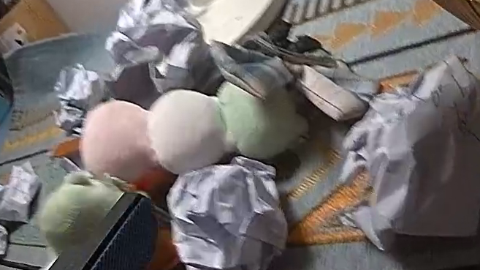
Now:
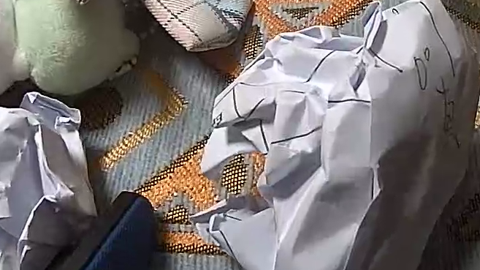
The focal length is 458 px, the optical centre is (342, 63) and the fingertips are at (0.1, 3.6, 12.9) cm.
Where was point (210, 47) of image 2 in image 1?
[350, 116]
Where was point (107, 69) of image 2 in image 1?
[288, 140]
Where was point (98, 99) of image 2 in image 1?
[284, 160]
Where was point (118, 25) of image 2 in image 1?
[292, 112]
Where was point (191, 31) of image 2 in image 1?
[337, 108]
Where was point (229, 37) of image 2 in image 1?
[363, 109]
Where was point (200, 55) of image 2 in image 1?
[345, 123]
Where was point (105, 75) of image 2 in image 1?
[287, 144]
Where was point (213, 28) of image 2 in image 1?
[351, 105]
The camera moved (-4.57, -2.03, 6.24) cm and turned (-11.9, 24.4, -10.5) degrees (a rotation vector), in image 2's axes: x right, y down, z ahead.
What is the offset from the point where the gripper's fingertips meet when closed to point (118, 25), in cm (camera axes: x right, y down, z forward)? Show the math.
Match in image 1: (292, 112)
Lens distortion: too large to triangulate
Depth: about 13.6 cm
Right of the camera: about -7.3 cm
Down from the camera: about -1.2 cm
Offset = (right, down, depth) - fingertips = (-7.3, -1.2, 13.6) - (0.1, 3.6, 12.9) = (-7.4, -4.8, 0.7) cm
Between the fingers? no
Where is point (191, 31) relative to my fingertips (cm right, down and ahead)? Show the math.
Match in image 1: (337, 108)
Lens distortion: too large to triangulate
Depth: about 13.6 cm
Right of the camera: about -4.7 cm
Down from the camera: about -1.0 cm
Offset = (right, down, depth) - fingertips = (-4.7, -1.0, 13.6) - (0.1, 3.6, 12.9) = (-4.8, -4.6, 0.7) cm
Between the fingers? no
